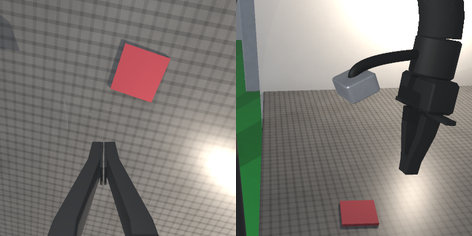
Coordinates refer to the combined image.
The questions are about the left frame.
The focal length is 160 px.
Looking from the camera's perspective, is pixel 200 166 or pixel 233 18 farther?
pixel 200 166

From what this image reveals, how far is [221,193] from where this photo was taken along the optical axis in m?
0.269

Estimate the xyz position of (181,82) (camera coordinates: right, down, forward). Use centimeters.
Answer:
(7.9, -4.4, 20.8)

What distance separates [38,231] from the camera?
1.053 feet

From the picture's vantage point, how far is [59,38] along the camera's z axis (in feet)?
0.626

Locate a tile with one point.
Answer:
(139, 72)

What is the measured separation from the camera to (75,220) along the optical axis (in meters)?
0.082

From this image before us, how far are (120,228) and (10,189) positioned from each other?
0.721 feet

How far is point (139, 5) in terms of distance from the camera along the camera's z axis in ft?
0.586

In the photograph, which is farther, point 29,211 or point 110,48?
point 29,211

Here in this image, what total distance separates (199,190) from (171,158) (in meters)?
0.077

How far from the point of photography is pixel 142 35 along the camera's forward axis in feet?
0.621

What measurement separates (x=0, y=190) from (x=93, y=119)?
0.776 ft

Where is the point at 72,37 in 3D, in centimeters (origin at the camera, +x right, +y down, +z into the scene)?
(-5.6, -9.8, 19.0)

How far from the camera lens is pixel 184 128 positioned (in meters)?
0.230

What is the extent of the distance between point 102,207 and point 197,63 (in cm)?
27.4

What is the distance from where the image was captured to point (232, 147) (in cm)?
23.9
